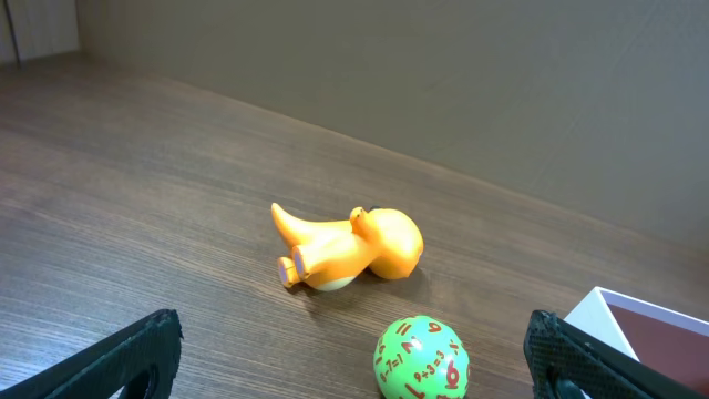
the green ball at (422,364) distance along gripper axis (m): 0.086
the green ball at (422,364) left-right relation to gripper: right
